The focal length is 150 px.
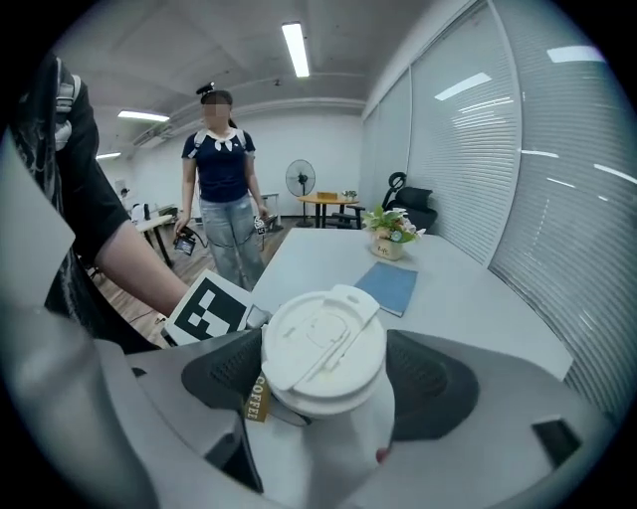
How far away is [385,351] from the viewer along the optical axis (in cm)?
8.1

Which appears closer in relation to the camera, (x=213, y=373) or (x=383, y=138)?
(x=213, y=373)

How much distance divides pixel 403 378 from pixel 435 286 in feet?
1.611

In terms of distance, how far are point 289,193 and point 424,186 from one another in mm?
3287

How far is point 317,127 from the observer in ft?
9.454

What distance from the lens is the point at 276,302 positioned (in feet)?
1.224

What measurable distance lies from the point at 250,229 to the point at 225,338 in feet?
3.764

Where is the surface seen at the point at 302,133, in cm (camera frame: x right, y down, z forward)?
(-45.8, -293.9, 296.7)

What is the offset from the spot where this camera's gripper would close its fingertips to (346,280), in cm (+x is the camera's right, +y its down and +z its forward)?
(8.6, 2.1, 35.3)

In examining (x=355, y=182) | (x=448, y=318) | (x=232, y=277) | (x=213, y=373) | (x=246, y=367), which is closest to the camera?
(x=213, y=373)

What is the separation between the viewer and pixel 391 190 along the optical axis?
1.292m

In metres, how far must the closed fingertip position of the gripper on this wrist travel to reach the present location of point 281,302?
0.291

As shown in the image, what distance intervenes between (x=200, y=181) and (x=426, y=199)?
1.536m

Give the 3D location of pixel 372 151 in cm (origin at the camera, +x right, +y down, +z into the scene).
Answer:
(91.2, -188.0, 227.5)

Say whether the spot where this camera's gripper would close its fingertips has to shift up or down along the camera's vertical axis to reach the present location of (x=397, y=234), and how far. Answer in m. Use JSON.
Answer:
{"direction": "up", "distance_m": 0.134}

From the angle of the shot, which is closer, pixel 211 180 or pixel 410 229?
pixel 410 229

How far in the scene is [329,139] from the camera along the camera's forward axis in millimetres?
2990

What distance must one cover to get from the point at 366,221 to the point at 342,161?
11.068 feet

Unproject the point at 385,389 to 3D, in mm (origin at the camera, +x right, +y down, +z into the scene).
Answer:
(107, 220, 190)

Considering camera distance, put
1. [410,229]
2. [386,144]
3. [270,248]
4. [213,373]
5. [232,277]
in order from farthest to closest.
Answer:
[270,248], [386,144], [232,277], [410,229], [213,373]

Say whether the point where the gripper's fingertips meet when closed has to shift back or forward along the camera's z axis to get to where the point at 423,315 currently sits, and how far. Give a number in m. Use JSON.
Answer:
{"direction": "forward", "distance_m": 0.220}

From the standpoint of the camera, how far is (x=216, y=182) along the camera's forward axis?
764 millimetres

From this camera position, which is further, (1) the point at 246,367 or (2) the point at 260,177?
(2) the point at 260,177

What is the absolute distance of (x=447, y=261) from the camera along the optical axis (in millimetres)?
567

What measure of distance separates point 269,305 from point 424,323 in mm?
389

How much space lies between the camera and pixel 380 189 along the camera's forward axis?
2.048 meters

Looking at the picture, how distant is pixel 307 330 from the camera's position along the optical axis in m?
0.086
